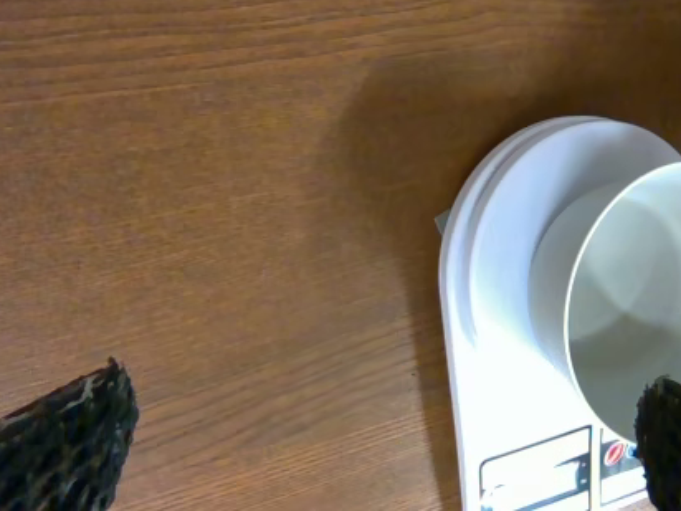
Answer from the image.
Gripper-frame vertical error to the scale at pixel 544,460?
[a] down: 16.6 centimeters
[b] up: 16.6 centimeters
[a] down: 16.6 centimeters
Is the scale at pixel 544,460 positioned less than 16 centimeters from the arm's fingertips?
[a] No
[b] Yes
[a] No
